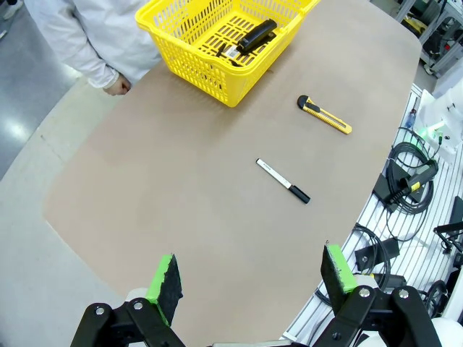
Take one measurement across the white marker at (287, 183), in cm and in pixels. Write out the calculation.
Actual size ≈ 13.6 cm
Opposite edges: (257, 159), (308, 201)
Apparent size = sqrt((308 - 257)^2 + (201 - 159)^2) = 66 px
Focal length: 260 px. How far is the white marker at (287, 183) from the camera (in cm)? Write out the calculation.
Depth = focal length * actual size / apparent size = 260 * 13.6 / 66 = 53.6 cm
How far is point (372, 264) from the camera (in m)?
0.61
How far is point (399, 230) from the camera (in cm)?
66.3
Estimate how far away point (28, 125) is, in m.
1.46
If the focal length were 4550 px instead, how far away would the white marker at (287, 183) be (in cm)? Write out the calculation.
Depth = focal length * actual size / apparent size = 4550 * 13.6 / 66 = 937.6 cm
